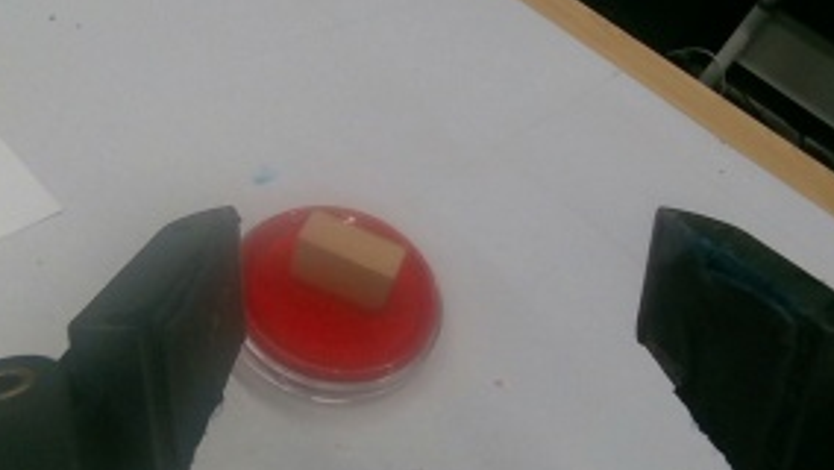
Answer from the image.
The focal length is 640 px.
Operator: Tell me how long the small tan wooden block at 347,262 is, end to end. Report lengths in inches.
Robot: 1.4
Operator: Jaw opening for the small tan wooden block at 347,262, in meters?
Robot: 0.024
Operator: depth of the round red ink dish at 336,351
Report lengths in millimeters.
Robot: 214
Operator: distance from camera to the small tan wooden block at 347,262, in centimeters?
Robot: 21.3
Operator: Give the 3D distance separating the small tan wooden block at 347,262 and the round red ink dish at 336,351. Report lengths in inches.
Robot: 1.2
